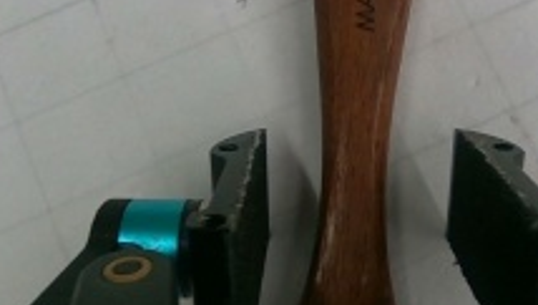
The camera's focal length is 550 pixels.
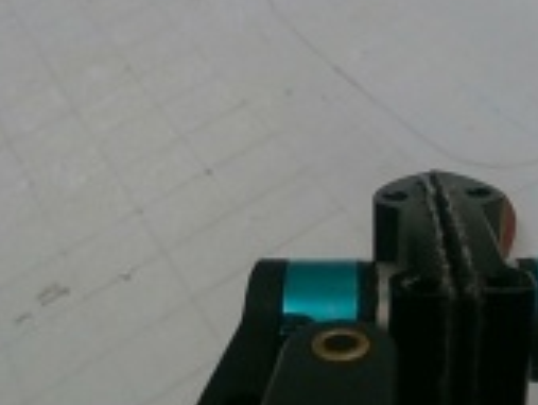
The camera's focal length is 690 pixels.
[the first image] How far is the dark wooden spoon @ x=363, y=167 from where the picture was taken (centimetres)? 8.6 cm
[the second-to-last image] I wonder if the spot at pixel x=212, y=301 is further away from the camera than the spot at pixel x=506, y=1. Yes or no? no
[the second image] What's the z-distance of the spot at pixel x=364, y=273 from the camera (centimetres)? 8.4 cm
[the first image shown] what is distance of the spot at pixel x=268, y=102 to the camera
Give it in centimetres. 11.0 cm
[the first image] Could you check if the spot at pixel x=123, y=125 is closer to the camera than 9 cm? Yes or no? no
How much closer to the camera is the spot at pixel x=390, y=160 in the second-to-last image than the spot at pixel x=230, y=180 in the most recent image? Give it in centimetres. 10.3 cm
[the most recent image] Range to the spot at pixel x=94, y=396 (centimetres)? 17.2 cm
